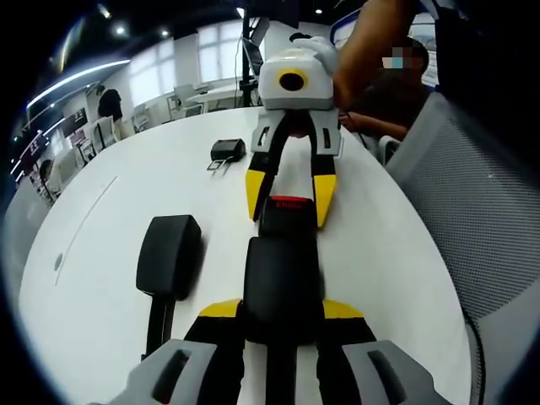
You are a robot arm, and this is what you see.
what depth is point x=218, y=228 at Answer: Somewhere near 7.0 in.
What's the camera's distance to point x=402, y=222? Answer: Approximately 6.9 in.
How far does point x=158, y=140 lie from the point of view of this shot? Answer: It's about 16.4 in away.
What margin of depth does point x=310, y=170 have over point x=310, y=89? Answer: 4.4 in more distance.
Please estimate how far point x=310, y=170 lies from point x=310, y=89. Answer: About 4.9 in, straight-line.
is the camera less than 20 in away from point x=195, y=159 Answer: Yes
